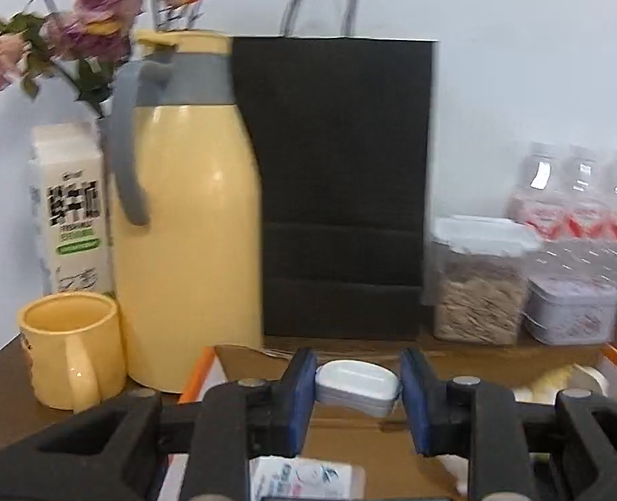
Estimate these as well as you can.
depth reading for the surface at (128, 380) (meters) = 0.450
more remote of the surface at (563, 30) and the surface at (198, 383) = surface at (563, 30)
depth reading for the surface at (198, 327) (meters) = 0.424
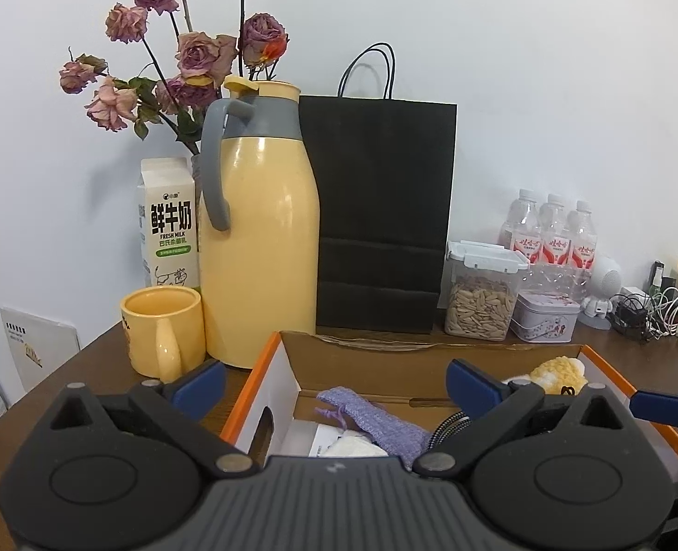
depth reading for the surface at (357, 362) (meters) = 0.317
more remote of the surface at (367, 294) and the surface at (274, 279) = surface at (367, 294)
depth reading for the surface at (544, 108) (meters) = 0.490
